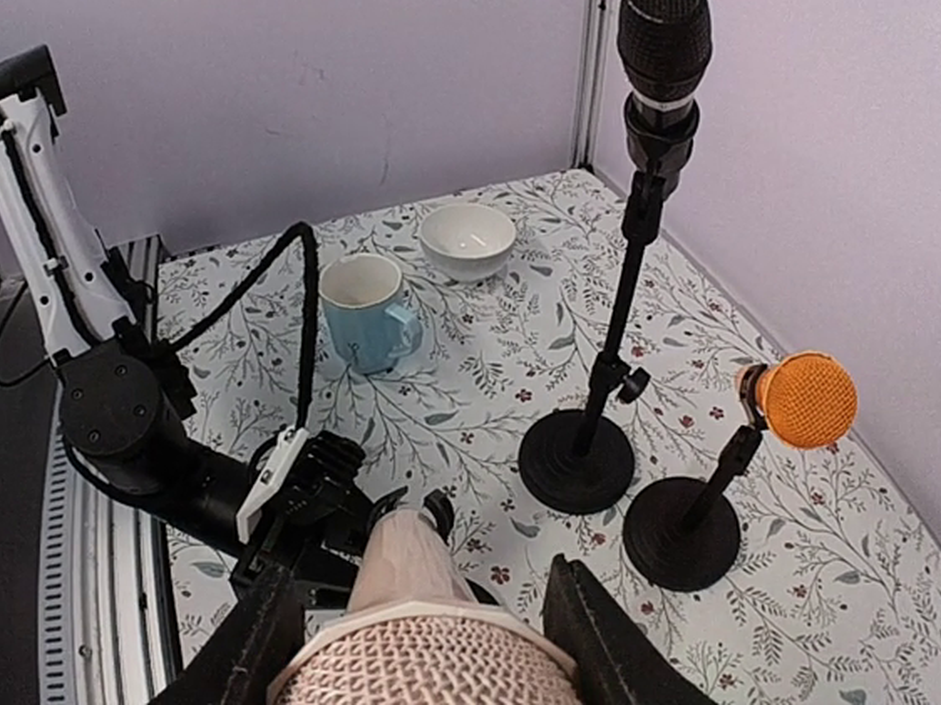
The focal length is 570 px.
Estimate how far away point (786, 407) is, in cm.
22.3
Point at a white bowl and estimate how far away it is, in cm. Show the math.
Location: (469, 240)
Endpoints: (421, 242), (513, 242)
Apparent size = 513 - 421 = 92 px
Real size ≈ 11.3 cm
Depth = focal length * real size / apparent size = 570 * 11.3 / 92 = 70.0 cm
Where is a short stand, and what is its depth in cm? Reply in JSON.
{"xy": [680, 553], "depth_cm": 41.8}
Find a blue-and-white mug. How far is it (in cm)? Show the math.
Location: (375, 332)
Endpoints: (349, 257), (389, 367)
Apparent size = sqrt((389 - 349)^2 + (367 - 257)^2) = 117 px
Real size ≈ 12.2 cm
Depth = focal length * real size / apparent size = 570 * 12.2 / 117 = 59.4 cm
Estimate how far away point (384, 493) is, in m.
0.501
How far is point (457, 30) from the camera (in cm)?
77.8
